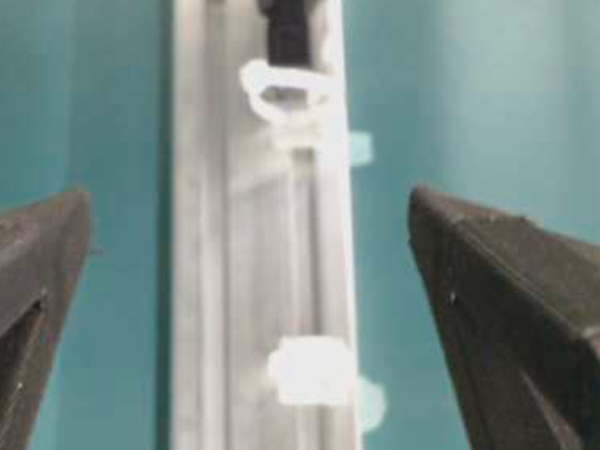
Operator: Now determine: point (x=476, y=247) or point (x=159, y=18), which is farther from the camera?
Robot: point (x=159, y=18)
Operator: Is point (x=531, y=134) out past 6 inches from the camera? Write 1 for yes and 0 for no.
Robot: 1
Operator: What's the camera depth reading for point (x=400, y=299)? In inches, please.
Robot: 13.8
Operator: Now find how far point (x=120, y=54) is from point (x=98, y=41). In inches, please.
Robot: 0.4
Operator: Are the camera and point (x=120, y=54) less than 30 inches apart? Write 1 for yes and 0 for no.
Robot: 1
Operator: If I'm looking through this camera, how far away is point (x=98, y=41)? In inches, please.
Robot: 15.0
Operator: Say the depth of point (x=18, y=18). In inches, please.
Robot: 15.2
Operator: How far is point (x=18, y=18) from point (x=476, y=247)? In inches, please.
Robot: 12.0
